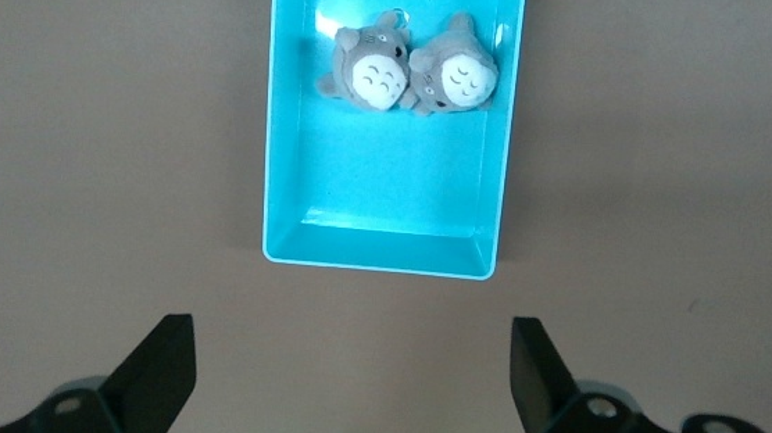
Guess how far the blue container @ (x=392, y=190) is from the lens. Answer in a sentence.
From the lens, the blue container @ (x=392, y=190) is about 64.8 centimeters away.

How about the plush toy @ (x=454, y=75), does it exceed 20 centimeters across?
nope

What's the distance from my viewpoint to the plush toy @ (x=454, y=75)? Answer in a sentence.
The plush toy @ (x=454, y=75) is at a depth of 54.8 centimeters.

